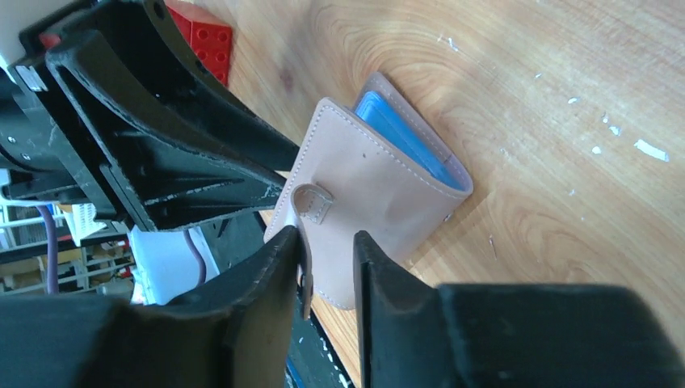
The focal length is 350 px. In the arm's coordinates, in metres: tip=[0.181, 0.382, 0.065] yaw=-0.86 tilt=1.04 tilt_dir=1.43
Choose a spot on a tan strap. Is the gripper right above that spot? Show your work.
Tan strap: pixel (310, 201)
Spot straight below the gripper: (325, 233)
Error right in the image ≈ -0.021 m
Error up in the image ≈ 0.010 m
Image right, in the arm's axes = (cos(yaw), sin(yaw)) = (cos(-0.86), sin(-0.86)) = (0.652, -0.758)
Image up, in the arm's axes = (-sin(yaw), cos(yaw)) = (0.758, 0.652)
Move = error right × image right + error up × image up = -0.021 × (0.652, -0.758) + 0.010 × (0.758, 0.652) = (-0.006, 0.022) m
Target = tip + move = (0.181, 0.382) + (-0.006, 0.022) = (0.175, 0.404) m
Distance to move = √((-0.006)² + 0.022²) = 0.023 m
Lined up (within 0.02 m)? 0.023 ≥ 0.02, so no
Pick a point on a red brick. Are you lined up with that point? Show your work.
Red brick: pixel (199, 36)
Spot straight below the gripper: (325, 233)
Error right in the image ≈ -0.178 m
Error up in the image ≈ 0.120 m
Image right, in the arm's axes = (cos(yaw), sin(yaw)) = (cos(-0.86), sin(-0.86)) = (0.652, -0.758)
Image up, in the arm's axes = (-sin(yaw), cos(yaw)) = (0.758, 0.652)
Move = error right × image right + error up × image up = -0.178 × (0.652, -0.758) + 0.120 × (0.758, 0.652) = (-0.025, 0.213) m
Target = tip + move = (0.181, 0.382) + (-0.025, 0.213) = (0.156, 0.595) m
Distance to move = √((-0.025)² + 0.213²) = 0.214 m
Lined up (within 0.02 m)? 0.214 ≥ 0.02, so no
